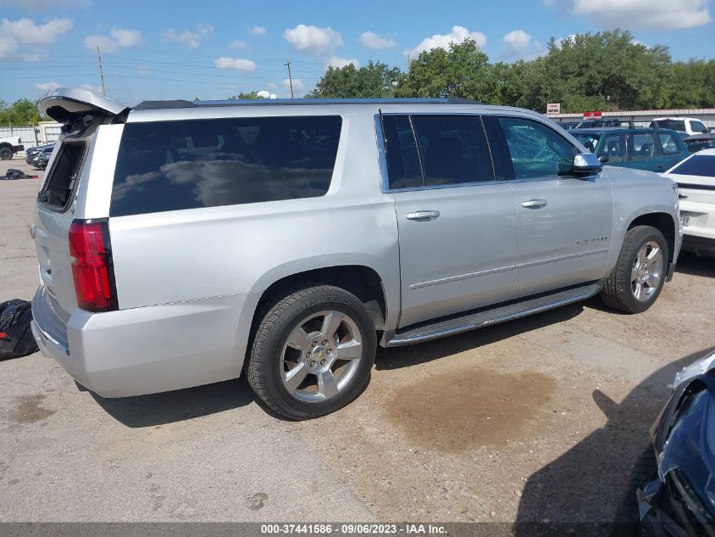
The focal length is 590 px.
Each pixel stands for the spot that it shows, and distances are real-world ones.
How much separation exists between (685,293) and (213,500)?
18.5 feet

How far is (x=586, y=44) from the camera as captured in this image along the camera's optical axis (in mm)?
51423

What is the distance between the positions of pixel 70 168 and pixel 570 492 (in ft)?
11.4

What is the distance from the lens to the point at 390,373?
4.53 meters

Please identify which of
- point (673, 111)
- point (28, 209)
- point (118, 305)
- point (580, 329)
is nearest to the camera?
point (118, 305)

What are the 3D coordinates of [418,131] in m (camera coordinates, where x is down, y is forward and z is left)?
(-0.98, 4.24, -0.44)

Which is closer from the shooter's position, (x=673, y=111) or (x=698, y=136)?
(x=698, y=136)

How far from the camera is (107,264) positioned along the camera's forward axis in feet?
10.0

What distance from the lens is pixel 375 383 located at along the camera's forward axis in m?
4.36

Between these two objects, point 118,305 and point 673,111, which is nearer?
point 118,305

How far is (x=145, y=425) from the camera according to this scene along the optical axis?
3858mm

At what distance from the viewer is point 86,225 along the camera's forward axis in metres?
3.04

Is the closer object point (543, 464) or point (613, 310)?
point (543, 464)

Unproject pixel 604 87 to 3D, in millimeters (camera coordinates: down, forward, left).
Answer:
(-15713, 51484, -21504)

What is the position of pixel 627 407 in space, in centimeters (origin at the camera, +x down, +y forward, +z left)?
(91, 389, -178)

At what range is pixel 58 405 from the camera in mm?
4142

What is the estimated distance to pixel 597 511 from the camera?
9.54ft

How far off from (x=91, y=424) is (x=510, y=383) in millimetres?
2890

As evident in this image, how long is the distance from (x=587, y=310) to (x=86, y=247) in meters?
4.67

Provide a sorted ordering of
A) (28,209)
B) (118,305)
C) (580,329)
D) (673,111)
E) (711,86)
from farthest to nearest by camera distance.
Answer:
(711,86)
(673,111)
(28,209)
(580,329)
(118,305)

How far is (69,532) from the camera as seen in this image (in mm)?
2853

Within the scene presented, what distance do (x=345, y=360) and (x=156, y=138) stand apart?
1820 millimetres

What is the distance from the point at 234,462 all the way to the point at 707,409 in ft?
8.00
